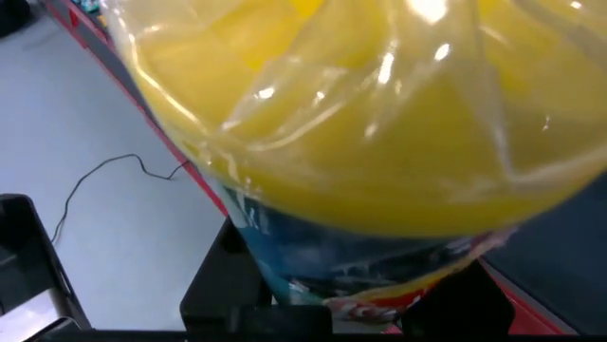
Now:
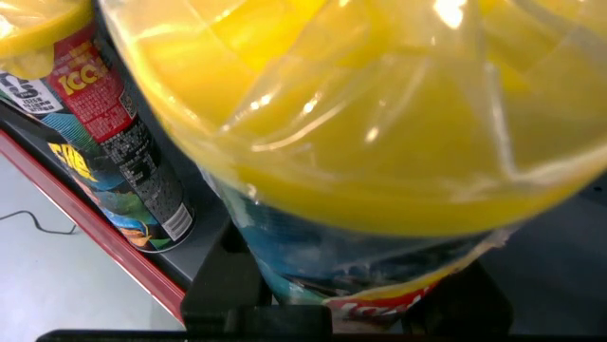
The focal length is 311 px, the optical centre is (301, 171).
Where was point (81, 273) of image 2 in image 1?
[176, 213]
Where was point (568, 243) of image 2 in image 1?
out of view
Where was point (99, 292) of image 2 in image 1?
[189, 231]
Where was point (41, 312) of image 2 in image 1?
[143, 239]
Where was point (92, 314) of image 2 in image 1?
[183, 249]
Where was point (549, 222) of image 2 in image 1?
out of view
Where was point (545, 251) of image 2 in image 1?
out of view
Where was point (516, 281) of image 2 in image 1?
out of view
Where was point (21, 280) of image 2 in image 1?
[129, 211]
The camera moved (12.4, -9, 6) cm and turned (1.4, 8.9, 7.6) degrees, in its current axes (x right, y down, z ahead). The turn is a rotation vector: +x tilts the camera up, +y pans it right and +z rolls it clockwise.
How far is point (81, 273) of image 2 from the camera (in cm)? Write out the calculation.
Same point in image 1: (176, 213)
Lens distortion: small
Corrected for the turn = (176, 213) rotated by (-1.4, -8.9, -7.6) degrees = (123, 245)
Parallax in x = 123 − 81 = 42 px
Pixels from centre = 123 − 301 = -178 px
Depth = (focal length × move right − pixels from centre × move ahead) ÷ parallax = (311 × 12.4 − (-178) × 6) ÷ 42 = (3856.4 − (-1068)) ÷ 42 = 4924.4 ÷ 42 = 117.2 cm
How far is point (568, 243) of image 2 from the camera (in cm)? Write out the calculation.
Same point in image 1: out of view, so can't triangulate
Estimated depth ≈ 27.5 cm
